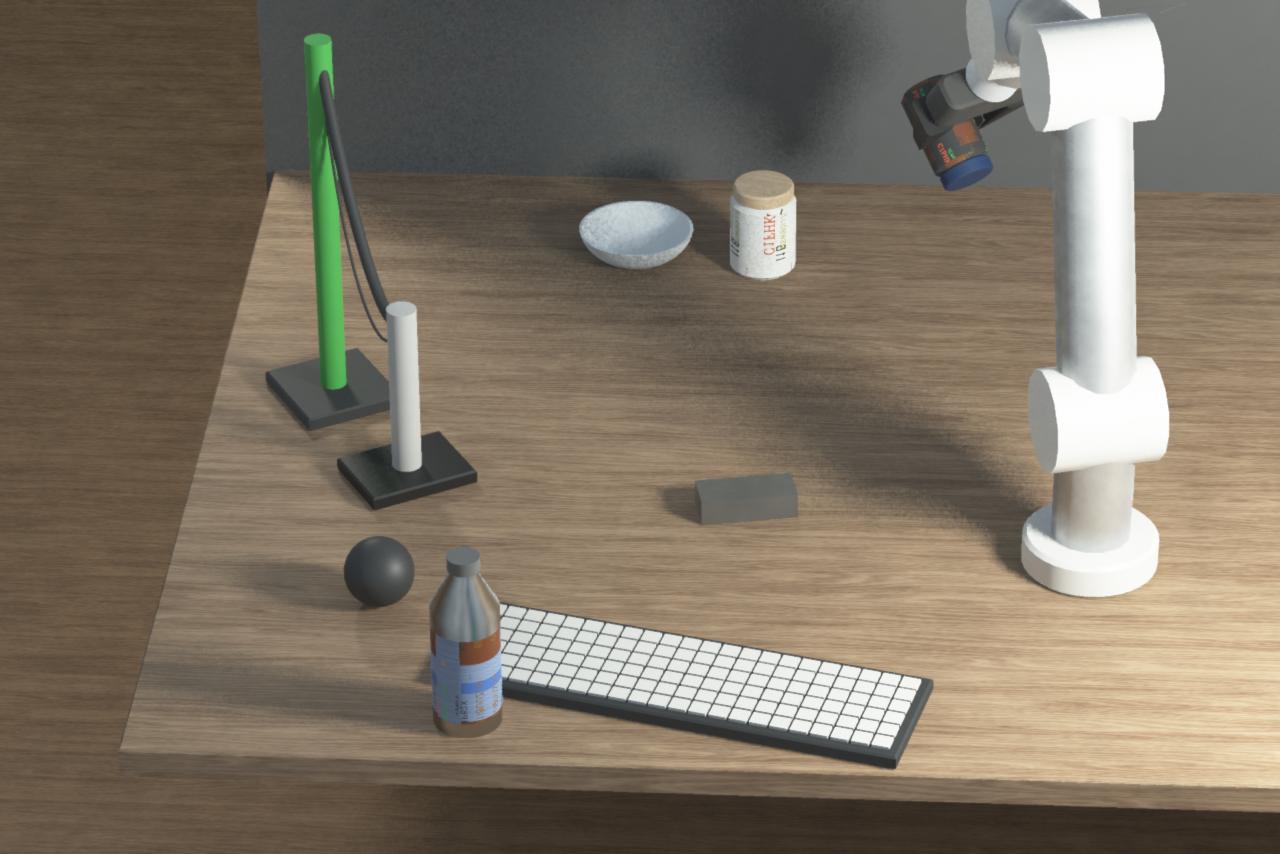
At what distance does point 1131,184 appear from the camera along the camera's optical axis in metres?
4.085

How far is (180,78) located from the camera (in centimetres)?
666.5

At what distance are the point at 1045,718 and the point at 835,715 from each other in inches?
7.58

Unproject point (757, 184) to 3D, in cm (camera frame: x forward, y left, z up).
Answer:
(469.8, -12.3, 25.5)

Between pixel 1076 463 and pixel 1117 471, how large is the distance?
0.159 feet

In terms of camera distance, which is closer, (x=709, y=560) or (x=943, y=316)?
(x=709, y=560)

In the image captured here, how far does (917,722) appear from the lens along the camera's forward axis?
158.85 inches

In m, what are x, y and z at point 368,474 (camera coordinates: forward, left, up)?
(4.373, 0.265, -0.046)

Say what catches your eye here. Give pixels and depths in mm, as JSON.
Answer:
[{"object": "jar", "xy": [763, 225], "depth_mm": 4686}, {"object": "ball", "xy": [379, 571], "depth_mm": 4159}]

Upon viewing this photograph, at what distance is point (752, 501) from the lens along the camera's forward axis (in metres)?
4.314

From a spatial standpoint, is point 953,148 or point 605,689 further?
point 953,148

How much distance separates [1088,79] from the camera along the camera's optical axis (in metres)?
4.017

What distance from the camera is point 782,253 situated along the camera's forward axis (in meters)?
4.711

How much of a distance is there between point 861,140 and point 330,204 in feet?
2.404

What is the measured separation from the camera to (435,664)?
3997 mm

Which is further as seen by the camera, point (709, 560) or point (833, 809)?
point (833, 809)

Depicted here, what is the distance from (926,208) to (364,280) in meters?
0.622

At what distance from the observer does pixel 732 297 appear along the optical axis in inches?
184.90
